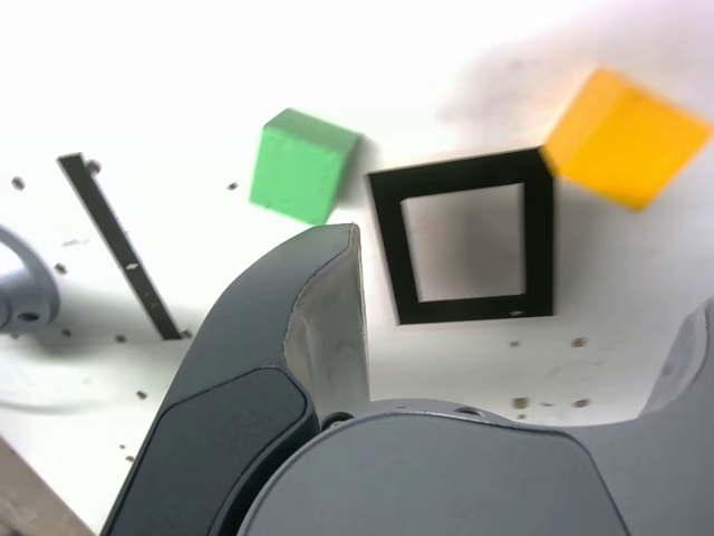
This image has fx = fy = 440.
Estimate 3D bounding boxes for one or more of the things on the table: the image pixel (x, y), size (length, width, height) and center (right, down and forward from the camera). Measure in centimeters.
- green cube: [304, 160]; [4.0, 3.9, 4.0]; [-2.4, -5.3, 21.8] cm

